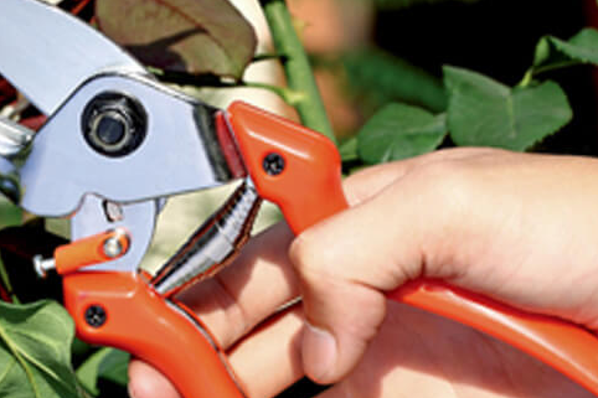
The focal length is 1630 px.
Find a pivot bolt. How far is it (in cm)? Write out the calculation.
Location: (113, 124)
Edges: (87, 104), (140, 144)
Apparent span = √((140 - 87)² + (144 - 104)²) = 66 px
True span ≈ 1.7 cm
Depth = focal length · true span / apparent span = 1630 · 1.7 / 66 = 42.0 cm
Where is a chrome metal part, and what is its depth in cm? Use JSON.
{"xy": [25, 37], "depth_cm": 40.2}
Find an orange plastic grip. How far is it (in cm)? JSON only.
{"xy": [493, 318], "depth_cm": 40.2}
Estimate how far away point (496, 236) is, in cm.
40.2
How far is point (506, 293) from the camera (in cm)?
40.9
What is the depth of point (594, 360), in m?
0.399
